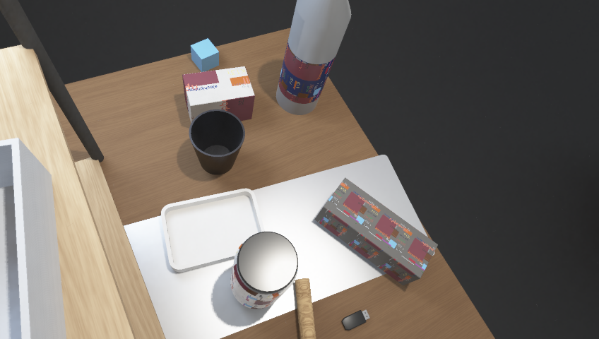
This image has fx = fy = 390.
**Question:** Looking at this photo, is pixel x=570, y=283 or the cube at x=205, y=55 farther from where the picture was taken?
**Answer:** Pixel x=570, y=283.

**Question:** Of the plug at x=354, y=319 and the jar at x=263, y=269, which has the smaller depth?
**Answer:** The jar.

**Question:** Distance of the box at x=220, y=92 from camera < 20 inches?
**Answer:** No.

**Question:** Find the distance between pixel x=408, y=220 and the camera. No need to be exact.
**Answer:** 29 inches.

